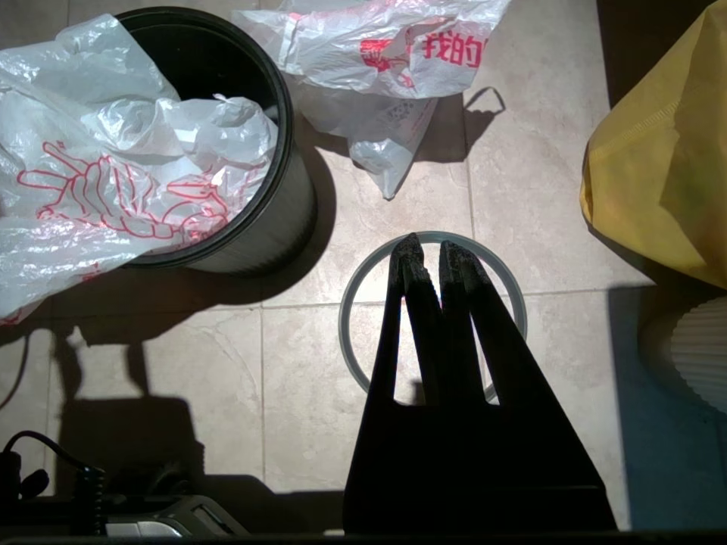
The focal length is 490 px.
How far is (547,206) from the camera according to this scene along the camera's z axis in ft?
2.144

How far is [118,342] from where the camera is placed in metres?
0.697

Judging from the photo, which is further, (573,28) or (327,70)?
(573,28)

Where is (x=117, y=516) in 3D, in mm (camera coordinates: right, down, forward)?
(-222, 222, 455)

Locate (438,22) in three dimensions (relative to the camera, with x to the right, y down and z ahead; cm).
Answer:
(6.3, -21.0, 40.2)

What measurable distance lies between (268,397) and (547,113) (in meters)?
0.550

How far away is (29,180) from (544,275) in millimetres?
578

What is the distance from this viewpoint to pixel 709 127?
42.5cm

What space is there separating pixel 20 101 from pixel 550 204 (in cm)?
59.6

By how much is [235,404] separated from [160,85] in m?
0.402

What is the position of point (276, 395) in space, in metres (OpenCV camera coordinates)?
(-0.115, 0.164, 0.658)

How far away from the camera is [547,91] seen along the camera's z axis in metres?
0.669

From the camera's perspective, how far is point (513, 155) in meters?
0.664

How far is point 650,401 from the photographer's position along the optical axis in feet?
1.956

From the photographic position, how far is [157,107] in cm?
45.7

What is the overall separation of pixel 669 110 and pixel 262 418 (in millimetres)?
595

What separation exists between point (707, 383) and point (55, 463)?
2.686 ft

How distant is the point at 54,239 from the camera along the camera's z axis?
0.420 metres

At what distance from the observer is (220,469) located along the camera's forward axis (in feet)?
2.144

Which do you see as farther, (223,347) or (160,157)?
(223,347)

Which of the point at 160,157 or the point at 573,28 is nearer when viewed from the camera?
the point at 160,157
